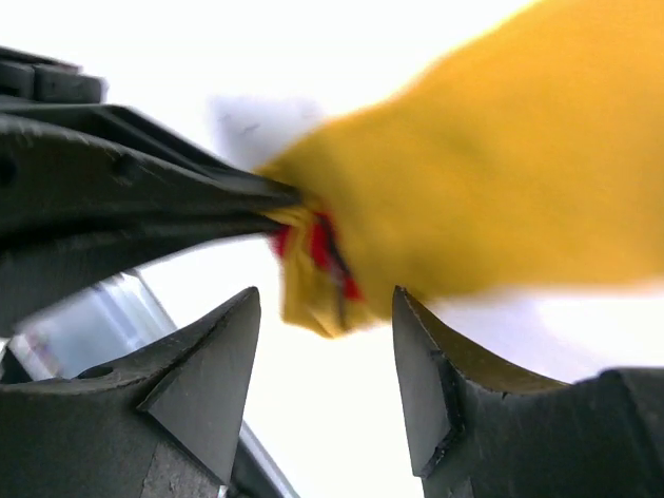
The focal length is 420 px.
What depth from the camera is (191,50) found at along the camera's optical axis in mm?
187

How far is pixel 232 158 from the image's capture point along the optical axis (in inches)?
7.92

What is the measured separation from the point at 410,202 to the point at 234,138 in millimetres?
96

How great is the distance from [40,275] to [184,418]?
52 mm

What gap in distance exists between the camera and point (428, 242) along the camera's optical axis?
0.482 feet

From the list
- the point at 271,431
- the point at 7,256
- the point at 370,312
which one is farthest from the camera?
the point at 271,431

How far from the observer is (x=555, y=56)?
0.349ft

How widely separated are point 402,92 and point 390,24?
2.1 centimetres

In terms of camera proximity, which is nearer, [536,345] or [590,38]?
[590,38]

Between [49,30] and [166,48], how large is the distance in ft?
0.362

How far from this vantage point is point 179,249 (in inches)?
5.42

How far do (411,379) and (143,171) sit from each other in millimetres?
93

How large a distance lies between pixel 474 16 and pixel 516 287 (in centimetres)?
8.6

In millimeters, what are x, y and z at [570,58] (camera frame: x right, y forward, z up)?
(62, 105, 49)

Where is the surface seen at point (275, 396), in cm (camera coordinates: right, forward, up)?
(-3.7, 27.4, -9.7)

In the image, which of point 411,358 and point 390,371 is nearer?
point 411,358

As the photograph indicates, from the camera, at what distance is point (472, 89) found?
0.395 ft

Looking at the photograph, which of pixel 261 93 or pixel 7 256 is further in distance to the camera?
pixel 261 93

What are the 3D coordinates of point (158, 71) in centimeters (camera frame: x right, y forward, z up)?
(-8.6, 20.6, 8.9)

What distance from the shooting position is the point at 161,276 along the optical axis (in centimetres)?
29.7

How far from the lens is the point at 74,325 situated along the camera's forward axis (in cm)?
45.8

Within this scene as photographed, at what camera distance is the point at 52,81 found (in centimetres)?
11.9

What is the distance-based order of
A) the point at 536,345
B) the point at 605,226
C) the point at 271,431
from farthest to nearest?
the point at 271,431
the point at 536,345
the point at 605,226
